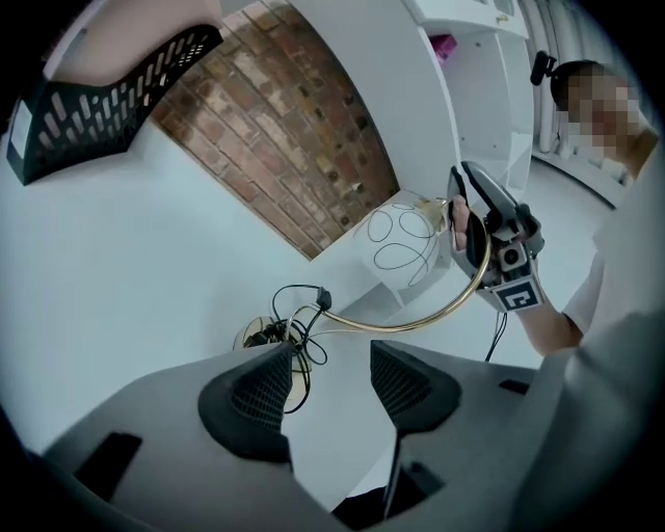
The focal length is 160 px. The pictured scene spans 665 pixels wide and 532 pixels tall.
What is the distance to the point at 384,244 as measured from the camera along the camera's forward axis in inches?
7.41

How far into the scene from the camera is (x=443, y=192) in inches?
13.31

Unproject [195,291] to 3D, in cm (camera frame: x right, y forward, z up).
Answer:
(-22.2, 20.2, -4.5)

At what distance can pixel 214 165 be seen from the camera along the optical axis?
330 mm

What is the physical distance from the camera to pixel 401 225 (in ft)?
0.604

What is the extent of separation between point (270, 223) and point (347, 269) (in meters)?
0.304

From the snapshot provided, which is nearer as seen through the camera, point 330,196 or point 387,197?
point 330,196

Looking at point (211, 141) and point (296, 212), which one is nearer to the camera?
point (211, 141)

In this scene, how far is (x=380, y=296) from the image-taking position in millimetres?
635

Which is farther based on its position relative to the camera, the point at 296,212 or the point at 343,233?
the point at 343,233

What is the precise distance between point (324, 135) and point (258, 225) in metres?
0.332

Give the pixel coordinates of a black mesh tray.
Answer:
(103, 95)

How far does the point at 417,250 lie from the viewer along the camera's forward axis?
0.587 ft

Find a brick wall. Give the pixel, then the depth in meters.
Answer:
[300, 144], 0.388 meters

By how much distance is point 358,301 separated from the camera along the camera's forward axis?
68.0cm

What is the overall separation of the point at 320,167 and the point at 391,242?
1.322 feet

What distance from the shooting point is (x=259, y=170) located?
39.2 cm

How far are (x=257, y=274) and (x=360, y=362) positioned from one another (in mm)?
417

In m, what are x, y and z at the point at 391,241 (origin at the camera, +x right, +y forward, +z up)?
(0.070, 0.185, 0.027)
